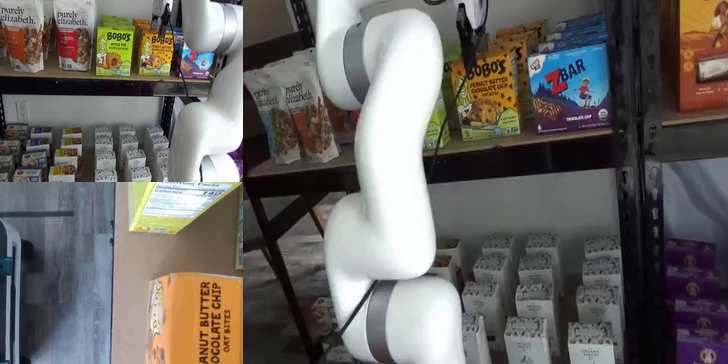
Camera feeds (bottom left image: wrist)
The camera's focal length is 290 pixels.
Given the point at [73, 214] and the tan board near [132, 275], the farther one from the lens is the point at [73, 214].
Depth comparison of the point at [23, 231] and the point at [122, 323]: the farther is the point at [23, 231].
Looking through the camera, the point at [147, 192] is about 0.18 meters away.
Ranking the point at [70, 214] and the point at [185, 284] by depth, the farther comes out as the point at [70, 214].
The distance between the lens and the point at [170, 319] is 0.15 meters.
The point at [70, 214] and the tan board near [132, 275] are 0.79 meters apart.
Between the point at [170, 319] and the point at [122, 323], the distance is 0.15 meters.
